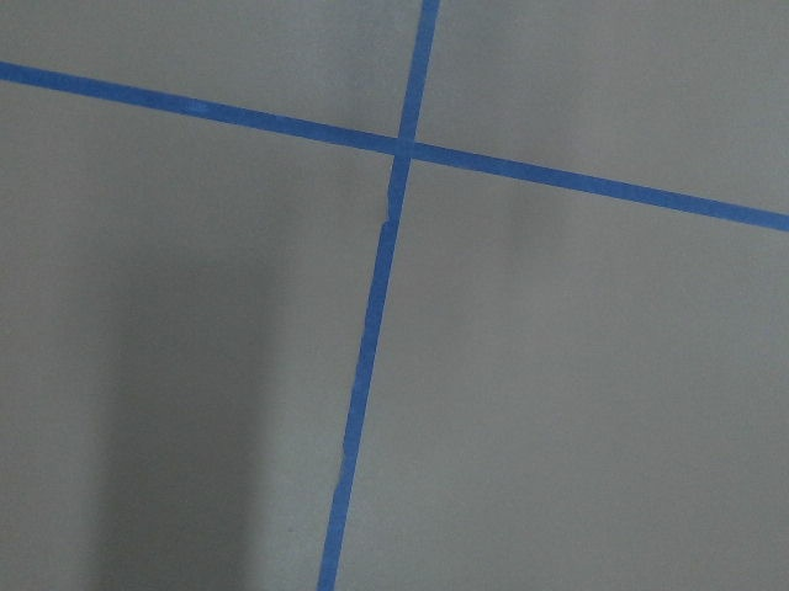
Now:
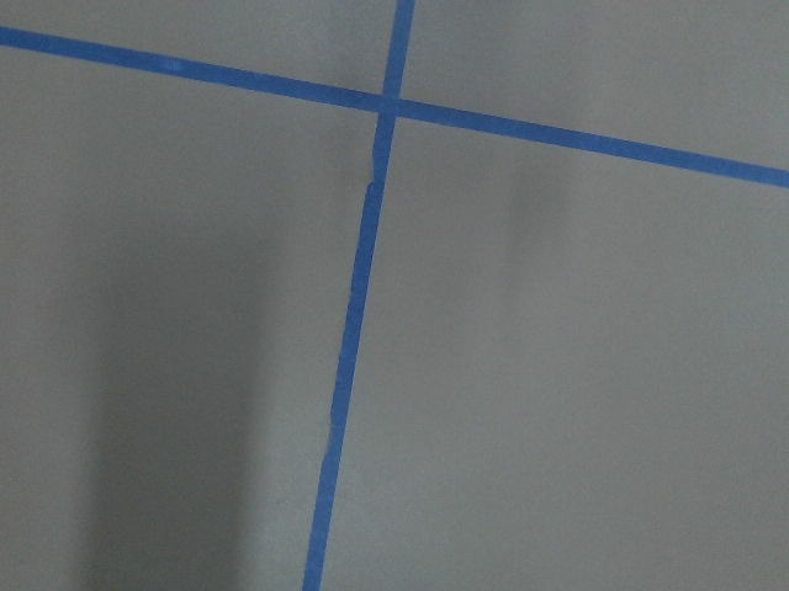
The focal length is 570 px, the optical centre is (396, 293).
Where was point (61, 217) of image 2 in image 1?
[87, 251]
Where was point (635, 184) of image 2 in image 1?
[636, 225]
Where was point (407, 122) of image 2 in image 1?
[421, 164]
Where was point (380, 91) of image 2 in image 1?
[396, 135]
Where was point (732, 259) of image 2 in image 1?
[728, 297]
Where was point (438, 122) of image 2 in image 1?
[450, 164]
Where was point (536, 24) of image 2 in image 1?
[544, 73]
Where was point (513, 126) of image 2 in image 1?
[521, 169]
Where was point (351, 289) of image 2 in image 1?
[366, 323]
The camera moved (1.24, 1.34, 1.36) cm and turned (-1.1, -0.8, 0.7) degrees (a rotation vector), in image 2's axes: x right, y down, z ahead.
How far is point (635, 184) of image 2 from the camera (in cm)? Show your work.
In image 1: (636, 225)
Lens distortion: small
With the camera's turn undone = (636, 225) rotated by (1.1, 0.8, -0.7) degrees = (645, 210)
Parallax in y = 210 − 184 = 26 px
Pixels from centre = 210 − 293 = -83 px
Depth = (focal length × move down − pixels from centre × move ahead) ÷ parallax = (570 × 1.34 − (-83) × 1.36) ÷ 26 = (763.8 − (-112.88)) ÷ 26 = 876.68 ÷ 26 = 33.7 cm
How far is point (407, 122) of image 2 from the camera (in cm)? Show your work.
In image 1: (421, 164)
Lens distortion: small
With the camera's turn undone = (421, 164) rotated by (1.1, 0.8, -0.7) degrees = (427, 152)
Parallax in y = 152 − 122 = 30 px
Pixels from centre = 152 − 293 = -141 px
Depth = (focal length × move down − pixels from centre × move ahead) ÷ parallax = (570 × 1.34 − (-141) × 1.36) ÷ 30 = (763.8 − (-191.76)) ÷ 30 = 955.56 ÷ 30 = 31.9 cm
